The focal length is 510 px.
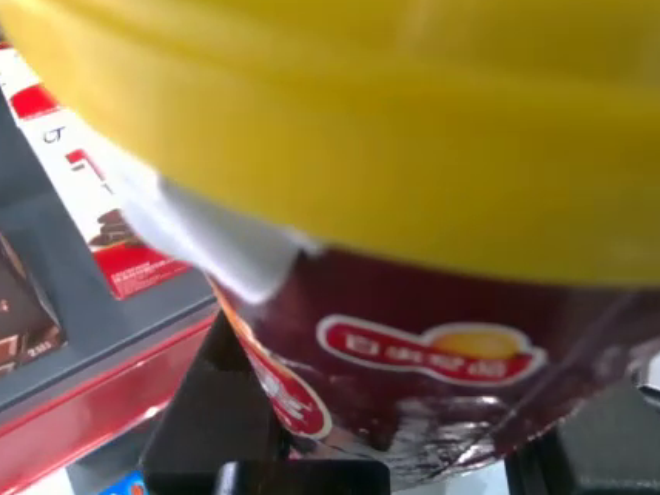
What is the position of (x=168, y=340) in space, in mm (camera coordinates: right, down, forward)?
(-88, 51, 280)

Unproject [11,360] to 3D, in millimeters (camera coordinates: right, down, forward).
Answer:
(-162, 57, 260)

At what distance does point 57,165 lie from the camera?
0.211 meters

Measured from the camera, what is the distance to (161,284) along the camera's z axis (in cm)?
30.1

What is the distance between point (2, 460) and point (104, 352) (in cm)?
6.7

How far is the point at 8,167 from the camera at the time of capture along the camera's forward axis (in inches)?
14.15

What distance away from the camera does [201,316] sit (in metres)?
0.290

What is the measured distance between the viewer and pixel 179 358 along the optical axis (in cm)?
28.7

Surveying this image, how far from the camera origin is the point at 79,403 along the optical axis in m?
0.263

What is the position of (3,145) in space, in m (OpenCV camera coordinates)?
(-0.238, -0.074, 0.373)

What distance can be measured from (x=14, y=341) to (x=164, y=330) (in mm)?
70

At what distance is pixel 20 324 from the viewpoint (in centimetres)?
24.8

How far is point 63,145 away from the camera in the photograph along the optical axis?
0.206m

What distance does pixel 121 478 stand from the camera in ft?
1.720
